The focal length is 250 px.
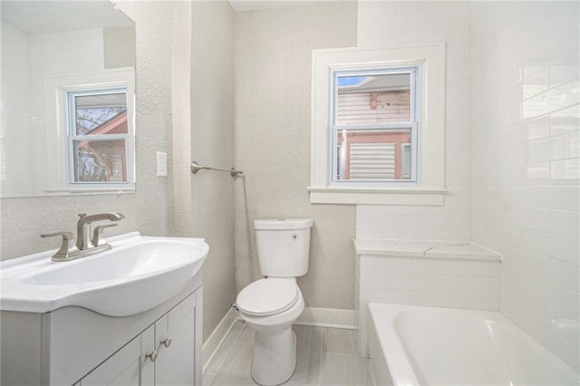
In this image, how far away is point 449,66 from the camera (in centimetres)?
176

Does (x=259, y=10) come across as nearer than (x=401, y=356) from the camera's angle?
No

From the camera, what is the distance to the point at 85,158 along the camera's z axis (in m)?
0.93

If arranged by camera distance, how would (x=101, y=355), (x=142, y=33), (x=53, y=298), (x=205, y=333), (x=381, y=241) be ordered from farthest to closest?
1. (x=381, y=241)
2. (x=205, y=333)
3. (x=142, y=33)
4. (x=101, y=355)
5. (x=53, y=298)

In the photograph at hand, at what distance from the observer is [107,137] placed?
103 cm

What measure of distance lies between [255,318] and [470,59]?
218 cm

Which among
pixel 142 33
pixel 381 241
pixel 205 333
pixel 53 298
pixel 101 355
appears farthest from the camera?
pixel 381 241

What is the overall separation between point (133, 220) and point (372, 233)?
59.8 inches

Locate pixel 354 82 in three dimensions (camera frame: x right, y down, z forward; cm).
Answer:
(51, -87, 196)

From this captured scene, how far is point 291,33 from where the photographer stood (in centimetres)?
192

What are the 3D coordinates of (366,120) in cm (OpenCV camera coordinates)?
(60, -57, 194)

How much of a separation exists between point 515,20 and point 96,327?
84.0 inches

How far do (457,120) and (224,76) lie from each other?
1.69 metres

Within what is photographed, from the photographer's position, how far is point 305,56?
191cm

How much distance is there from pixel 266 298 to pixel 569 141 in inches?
59.5

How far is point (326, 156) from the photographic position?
1.90 m

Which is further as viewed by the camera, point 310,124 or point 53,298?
point 310,124

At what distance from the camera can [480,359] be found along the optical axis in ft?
4.15

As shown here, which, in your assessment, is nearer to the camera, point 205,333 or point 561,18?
point 561,18

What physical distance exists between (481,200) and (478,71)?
855mm

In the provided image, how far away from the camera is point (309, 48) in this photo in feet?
6.24

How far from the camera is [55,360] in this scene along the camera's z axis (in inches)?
19.3

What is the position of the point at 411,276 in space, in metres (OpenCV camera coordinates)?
(0.74, 0.51, 1.52)
